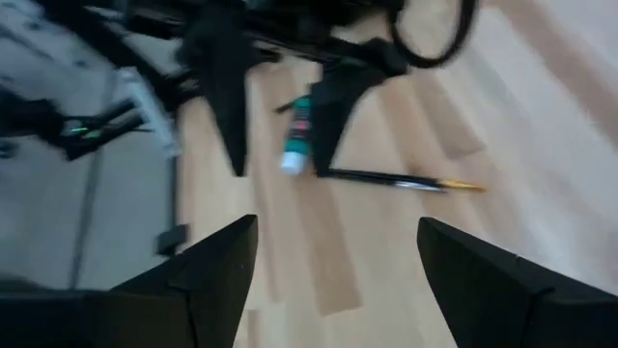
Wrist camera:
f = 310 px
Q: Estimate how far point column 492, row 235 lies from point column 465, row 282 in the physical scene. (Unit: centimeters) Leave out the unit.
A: 25.3
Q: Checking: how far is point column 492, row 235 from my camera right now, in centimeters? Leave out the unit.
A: 29.2
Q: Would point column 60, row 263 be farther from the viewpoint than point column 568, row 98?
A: Yes.
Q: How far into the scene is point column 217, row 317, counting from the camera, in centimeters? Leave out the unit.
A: 7.3
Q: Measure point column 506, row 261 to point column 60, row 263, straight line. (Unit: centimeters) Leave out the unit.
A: 237.5
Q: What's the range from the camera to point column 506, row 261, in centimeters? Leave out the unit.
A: 7.2
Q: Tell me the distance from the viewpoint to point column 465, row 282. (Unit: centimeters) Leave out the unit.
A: 7.9
